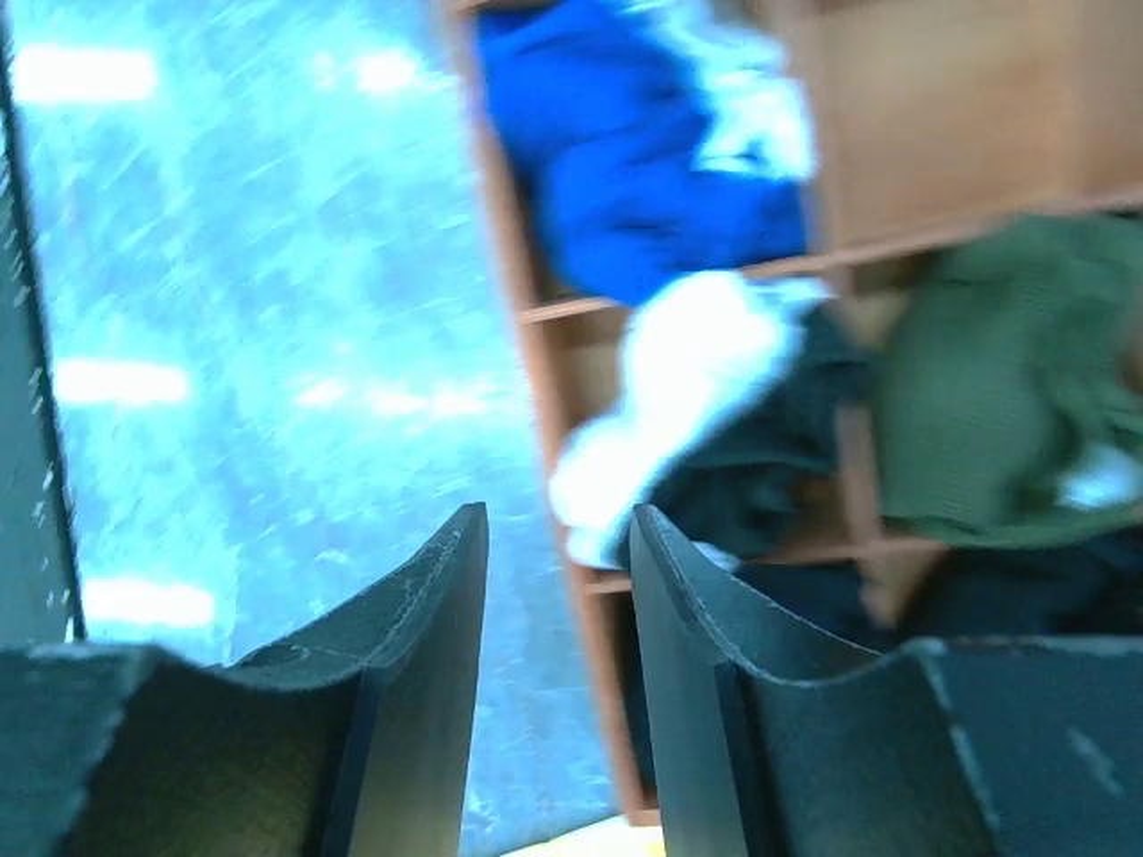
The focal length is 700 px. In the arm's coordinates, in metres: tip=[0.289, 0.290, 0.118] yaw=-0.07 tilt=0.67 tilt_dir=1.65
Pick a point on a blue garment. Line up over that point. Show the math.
Blue garment: at (600, 120)
Going straight down, the gripper lands at: (583, 461)
Error right in the image: about 0.005 m
Error up in the image: about 0.093 m
Image right, in the arm's axes = (cos(yaw), sin(yaw)) = (cos(-0.07), sin(-0.07)) = (0.998, -0.070)
Image up, in the arm's axes = (-sin(yaw), cos(yaw)) = (0.070, 0.998)
Move = error right * image right + error up * image up = 0.005 * (0.998, -0.070) + 0.093 * (0.070, 0.998) = (0.011, 0.092) m
Target = tip + move = (0.289, 0.290) + (0.011, 0.092) = (0.300, 0.382) m
Distance to move = sqrt(0.011^2 + 0.092^2) = 0.093 m
Lined up already (within 0.02 m)? 0.093 >= 0.02, so no
